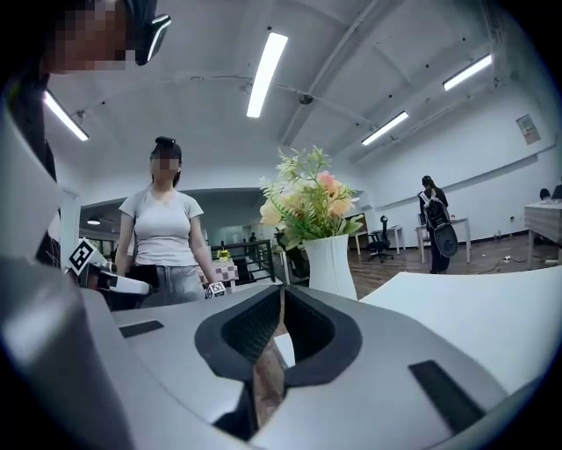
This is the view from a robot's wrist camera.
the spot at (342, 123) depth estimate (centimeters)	277.9
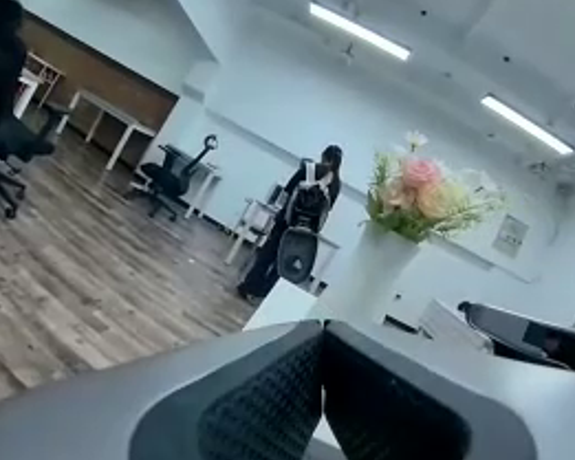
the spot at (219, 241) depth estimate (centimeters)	437.1
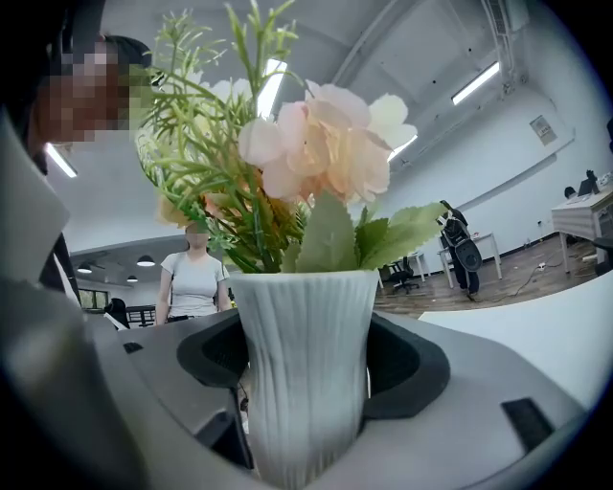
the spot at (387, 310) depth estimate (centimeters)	237.1
